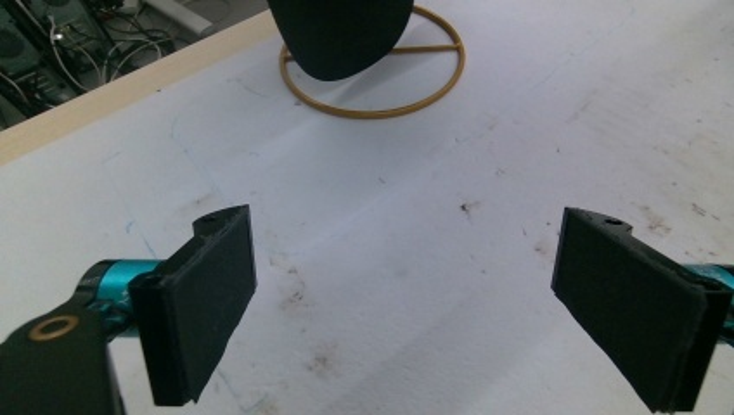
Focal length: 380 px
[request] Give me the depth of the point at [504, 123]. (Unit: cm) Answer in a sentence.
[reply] The point at [504, 123] has a depth from the camera of 28.2 cm.
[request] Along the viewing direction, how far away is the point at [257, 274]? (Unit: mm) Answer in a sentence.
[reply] The camera is separated from the point at [257, 274] by 226 mm.
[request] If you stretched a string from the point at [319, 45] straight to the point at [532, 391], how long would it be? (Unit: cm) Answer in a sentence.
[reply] Taking depth into account, the point at [319, 45] and the point at [532, 391] are 25.5 cm apart.
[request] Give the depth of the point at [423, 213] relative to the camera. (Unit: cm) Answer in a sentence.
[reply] The camera is separated from the point at [423, 213] by 24.3 cm.
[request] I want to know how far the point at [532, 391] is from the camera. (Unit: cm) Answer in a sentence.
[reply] From the lens, the point at [532, 391] is about 18.5 cm away.
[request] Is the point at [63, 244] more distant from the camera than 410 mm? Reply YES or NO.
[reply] NO
